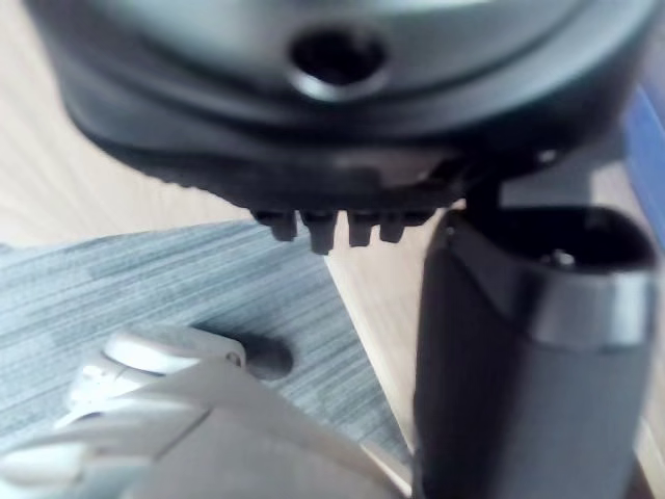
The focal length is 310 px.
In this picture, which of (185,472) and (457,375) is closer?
(457,375)

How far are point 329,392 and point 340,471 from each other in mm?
482

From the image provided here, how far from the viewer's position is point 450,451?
2.17 inches

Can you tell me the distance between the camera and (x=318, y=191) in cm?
6.1

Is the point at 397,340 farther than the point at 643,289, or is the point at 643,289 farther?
the point at 397,340

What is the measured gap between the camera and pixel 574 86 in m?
0.048

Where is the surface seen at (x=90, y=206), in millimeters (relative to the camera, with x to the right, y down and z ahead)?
(-301, -78, 362)

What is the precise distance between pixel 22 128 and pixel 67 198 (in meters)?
0.133

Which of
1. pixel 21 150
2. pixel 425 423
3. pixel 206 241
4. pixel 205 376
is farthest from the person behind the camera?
pixel 206 241

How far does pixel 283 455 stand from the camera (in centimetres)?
12.5

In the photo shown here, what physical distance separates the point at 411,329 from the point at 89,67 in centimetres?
58.7

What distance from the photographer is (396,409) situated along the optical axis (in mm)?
595

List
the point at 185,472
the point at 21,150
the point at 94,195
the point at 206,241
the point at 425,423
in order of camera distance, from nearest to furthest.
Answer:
the point at 425,423 < the point at 185,472 < the point at 21,150 < the point at 94,195 < the point at 206,241

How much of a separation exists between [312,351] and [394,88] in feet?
1.852

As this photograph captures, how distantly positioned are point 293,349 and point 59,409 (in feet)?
1.124

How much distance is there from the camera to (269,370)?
1.804 ft

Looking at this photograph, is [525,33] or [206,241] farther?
[206,241]

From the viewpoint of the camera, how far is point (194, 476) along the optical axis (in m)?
0.112

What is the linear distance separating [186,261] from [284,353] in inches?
9.27

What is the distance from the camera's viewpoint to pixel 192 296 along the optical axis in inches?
20.82

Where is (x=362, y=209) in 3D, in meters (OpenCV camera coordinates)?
(0.003, -0.014, 0.070)

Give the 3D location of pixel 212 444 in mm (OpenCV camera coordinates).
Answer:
(-55, 70, 127)

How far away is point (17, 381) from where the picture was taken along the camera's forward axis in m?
0.430
